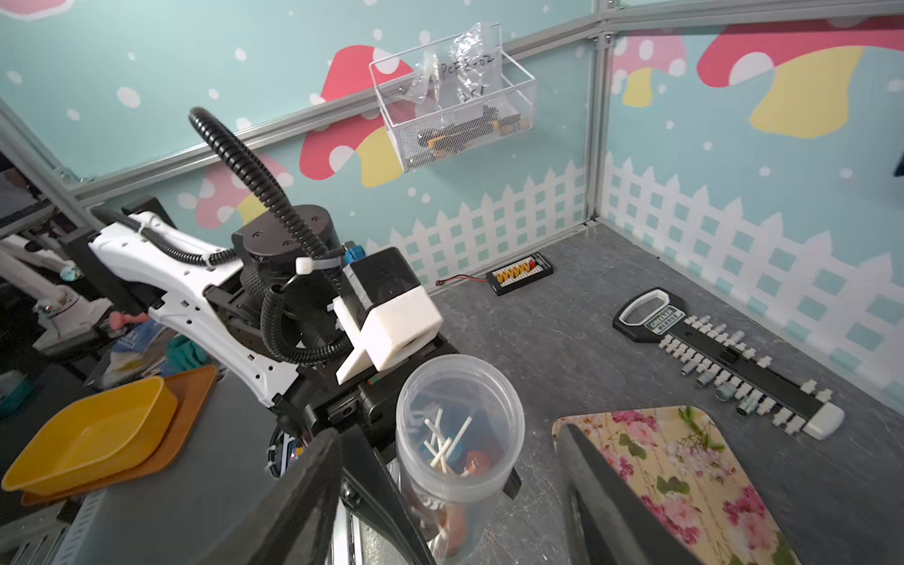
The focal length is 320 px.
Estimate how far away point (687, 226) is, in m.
0.66
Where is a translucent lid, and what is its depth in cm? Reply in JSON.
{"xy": [459, 385], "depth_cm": 14.7}
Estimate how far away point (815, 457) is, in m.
0.40
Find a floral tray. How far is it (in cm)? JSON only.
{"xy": [666, 450], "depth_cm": 43.3}
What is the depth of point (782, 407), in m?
0.43
